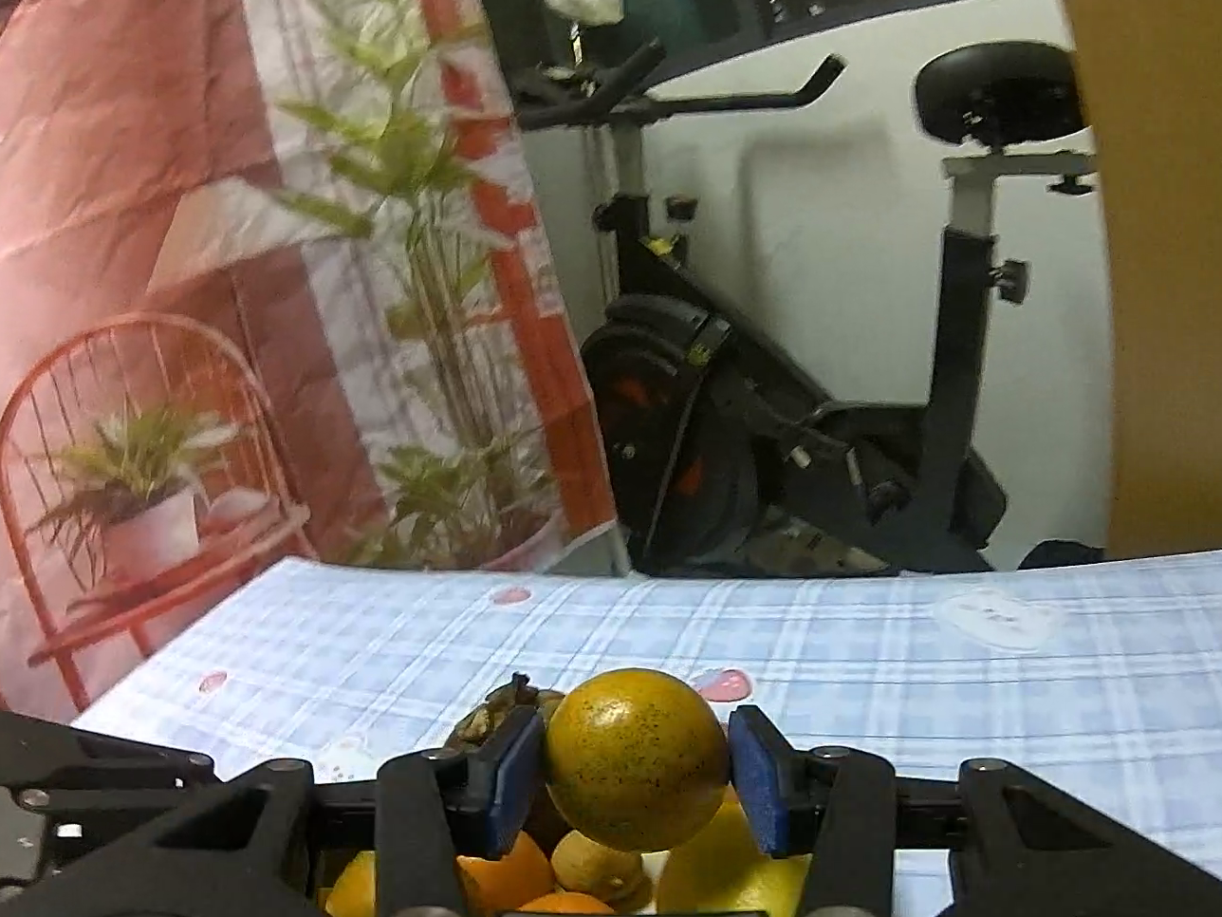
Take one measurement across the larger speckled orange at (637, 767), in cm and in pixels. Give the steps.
Real size ≈ 3.6 cm
Edges: (637, 669), (637, 850)
Size in the image = 850 - 669 = 181 px
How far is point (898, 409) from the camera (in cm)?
88.4
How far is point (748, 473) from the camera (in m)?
1.116
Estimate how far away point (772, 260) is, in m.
1.211
